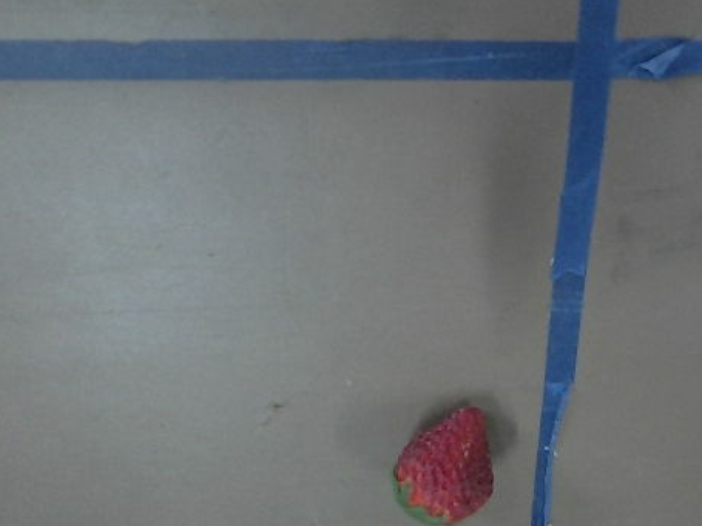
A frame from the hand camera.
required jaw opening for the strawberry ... 3 cm
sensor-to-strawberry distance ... 22 cm
